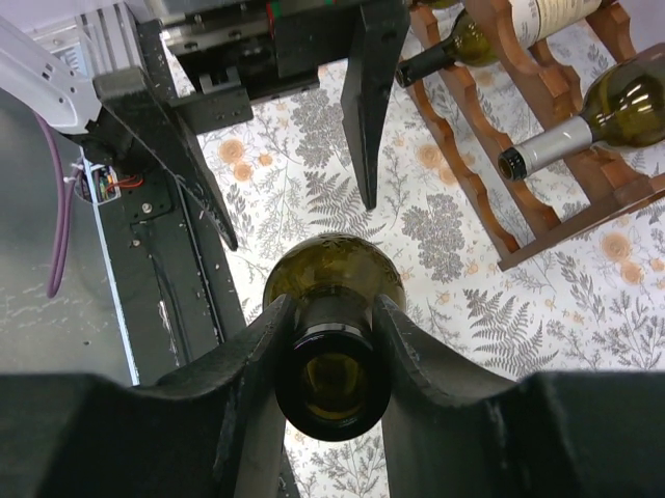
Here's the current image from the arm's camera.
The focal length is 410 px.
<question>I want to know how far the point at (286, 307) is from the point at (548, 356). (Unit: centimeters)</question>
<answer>51.6 centimeters</answer>
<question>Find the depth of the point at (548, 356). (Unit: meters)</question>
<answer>0.536 meters</answer>
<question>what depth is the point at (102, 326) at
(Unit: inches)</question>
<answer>22.5 inches</answer>
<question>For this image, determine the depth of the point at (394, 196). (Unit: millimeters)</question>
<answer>598 millimeters</answer>
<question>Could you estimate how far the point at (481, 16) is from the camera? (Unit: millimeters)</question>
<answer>379 millimeters</answer>
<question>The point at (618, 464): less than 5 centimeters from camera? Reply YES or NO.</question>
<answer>YES</answer>
